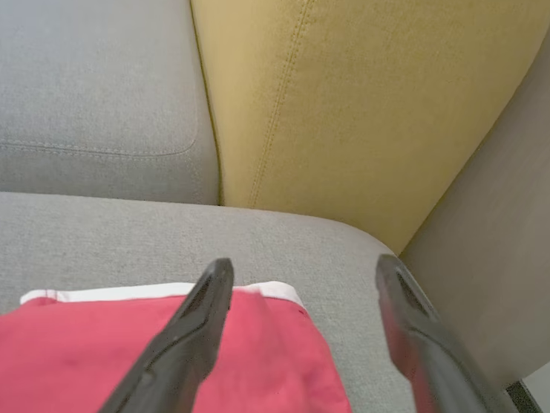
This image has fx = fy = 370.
**Find the depth of point (483,212).**
~47.8 cm

**Seen from the camera, which is farther off, the garment @ (46,381) or point (355,287)?**
point (355,287)

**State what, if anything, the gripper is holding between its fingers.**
The gripper isn't holding anything between its fingers.

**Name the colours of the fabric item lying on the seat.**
Pinkish red and white

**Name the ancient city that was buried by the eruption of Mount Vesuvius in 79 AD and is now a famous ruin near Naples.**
The city was Pompeii.

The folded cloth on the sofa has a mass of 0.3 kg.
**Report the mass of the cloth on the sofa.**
The cloth has a mass of 0.3 kg.

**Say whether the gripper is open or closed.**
The gripper is open.

